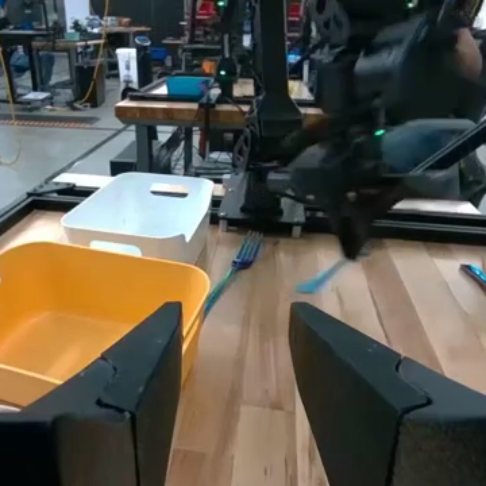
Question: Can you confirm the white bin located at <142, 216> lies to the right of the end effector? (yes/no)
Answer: no

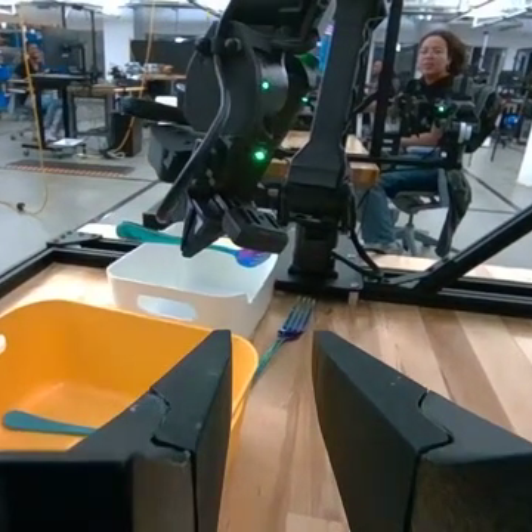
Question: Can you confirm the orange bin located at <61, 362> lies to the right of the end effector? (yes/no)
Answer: no

